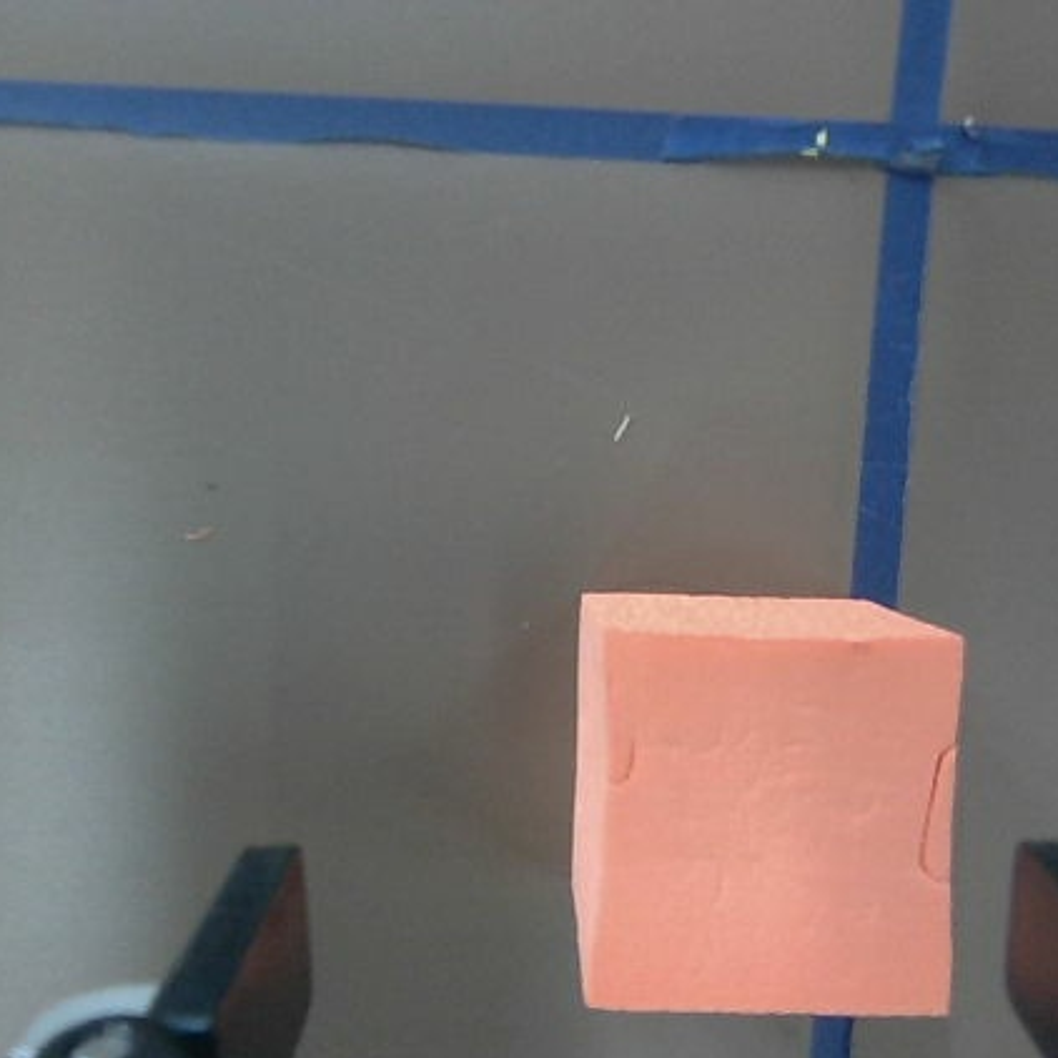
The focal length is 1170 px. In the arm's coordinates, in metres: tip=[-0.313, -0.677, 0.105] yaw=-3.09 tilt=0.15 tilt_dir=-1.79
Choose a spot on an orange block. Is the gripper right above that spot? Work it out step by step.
Orange block: pixel (763, 738)
Spot straight below the gripper: (637, 825)
Error right in the picture ≈ 0.020 m
Error up in the picture ≈ 0.014 m
Picture right, in the arm's axes = (cos(yaw), sin(yaw)) = (cos(-3.09), sin(-3.09)) = (-0.999, -0.052)
Picture up, in the arm's axes = (-sin(yaw), cos(yaw)) = (0.052, -0.999)
Move = error right · picture right + error up · picture up = 0.020 · (-0.999, -0.052) + 0.014 · (0.052, -0.999) = (-0.019, -0.015) m
Goal = tip + move = (-0.313, -0.677) + (-0.019, -0.015) = (-0.332, -0.692) m
Length of the move = √((-0.019)² + (-0.015)²) = 0.024 m
Lined up (within 0.02 m)? 0.024 ≥ 0.02, so no
